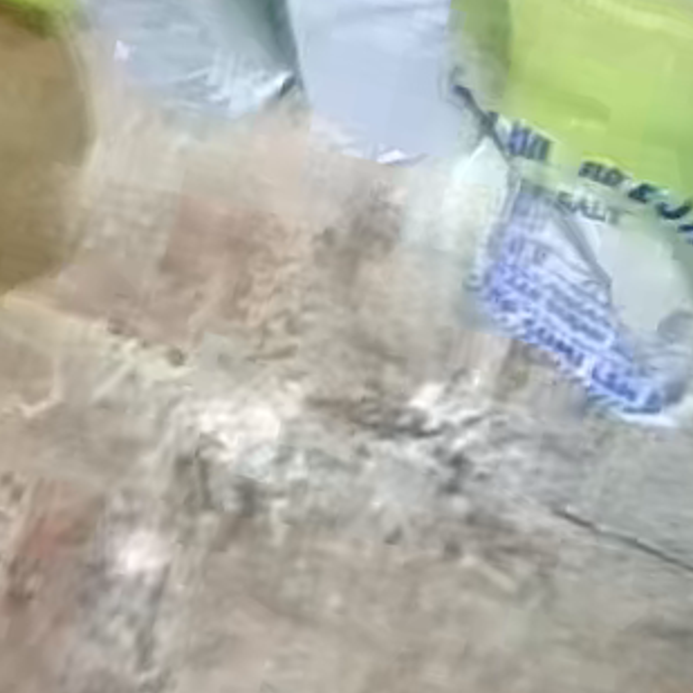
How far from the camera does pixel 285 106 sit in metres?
0.545

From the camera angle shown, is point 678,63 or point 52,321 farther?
point 52,321

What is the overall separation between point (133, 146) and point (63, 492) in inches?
5.25

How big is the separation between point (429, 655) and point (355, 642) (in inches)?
0.98

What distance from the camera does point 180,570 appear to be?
497 millimetres

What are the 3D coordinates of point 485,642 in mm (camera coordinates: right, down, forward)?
(47, 98, 481)

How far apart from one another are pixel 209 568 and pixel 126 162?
15.8 cm

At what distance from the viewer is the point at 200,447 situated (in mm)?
511

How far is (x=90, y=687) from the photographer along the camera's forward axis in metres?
0.487

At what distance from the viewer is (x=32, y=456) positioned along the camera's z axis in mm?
515

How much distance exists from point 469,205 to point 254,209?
8.1 cm

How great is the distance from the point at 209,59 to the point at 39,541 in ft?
0.597

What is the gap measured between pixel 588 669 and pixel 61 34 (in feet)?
1.046

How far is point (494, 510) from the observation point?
494 millimetres

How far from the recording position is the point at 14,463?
51.5cm

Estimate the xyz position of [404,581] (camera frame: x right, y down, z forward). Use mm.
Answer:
(20, 79, 489)

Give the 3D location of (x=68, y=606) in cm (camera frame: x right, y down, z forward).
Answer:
(-9.1, 8.6, 49.7)

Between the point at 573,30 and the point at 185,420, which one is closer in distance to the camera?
the point at 573,30

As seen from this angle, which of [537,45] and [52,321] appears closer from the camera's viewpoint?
[537,45]

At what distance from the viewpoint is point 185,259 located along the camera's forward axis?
53.3cm

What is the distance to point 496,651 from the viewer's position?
0.479 metres
